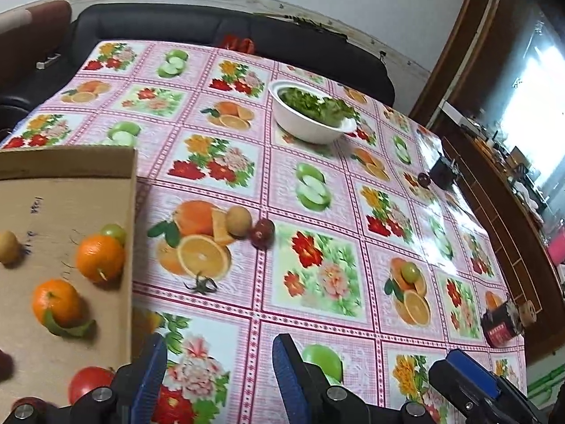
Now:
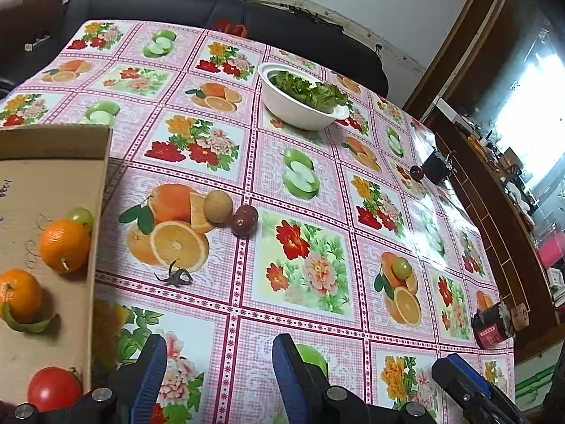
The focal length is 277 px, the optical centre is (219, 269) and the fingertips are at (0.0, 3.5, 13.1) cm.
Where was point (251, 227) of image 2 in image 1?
[268, 239]
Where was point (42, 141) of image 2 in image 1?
[70, 161]
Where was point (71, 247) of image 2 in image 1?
[107, 259]
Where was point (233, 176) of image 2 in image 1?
[250, 192]
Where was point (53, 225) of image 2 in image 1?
[88, 240]
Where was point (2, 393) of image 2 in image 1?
[41, 392]
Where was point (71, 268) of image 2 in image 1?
[107, 278]
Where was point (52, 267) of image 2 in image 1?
[89, 278]
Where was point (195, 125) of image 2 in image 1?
[212, 144]
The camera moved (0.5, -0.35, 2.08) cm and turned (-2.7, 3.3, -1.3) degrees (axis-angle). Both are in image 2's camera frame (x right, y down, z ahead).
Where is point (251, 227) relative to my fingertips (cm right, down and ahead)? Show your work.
Same point in image 1: (268, 239)
Lens distortion: small
Corrected for the turn = (268, 239) rotated by (2.7, -3.3, 1.3) degrees = (253, 227)
Disparity in x = 253 - 251 = 2 px, too small to triangulate
Estimated depth ≈ 22.6 cm
Right of the camera = (x - centre x) · depth / focal length = (251 - 219) · 22.6 / 277 = 2.6 cm
Down from the camera = (y - centre y) · depth / focal length = (227 - 269) · 22.6 / 277 = -3.4 cm
From the fingertips = (right, down, depth) - fingertips = (2.6, -3.4, 22.6) - (0.0, 3.5, 13.1) = (2.6, -6.9, 9.5) cm
Would the fingertips close on that exact spot? no
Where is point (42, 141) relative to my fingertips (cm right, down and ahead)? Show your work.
Same point in image 1: (70, 161)
Lens distortion: too large to triangulate
Estimated depth ≈ 20.0 cm
Right of the camera ≈ -16.5 cm
Down from the camera ≈ -12.0 cm
From the fingertips = (right, down, depth) - fingertips = (-16.5, -12.0, 20.0) - (0.0, 3.5, 13.1) = (-16.5, -15.5, 6.9) cm
Would the fingertips close on that exact spot? no
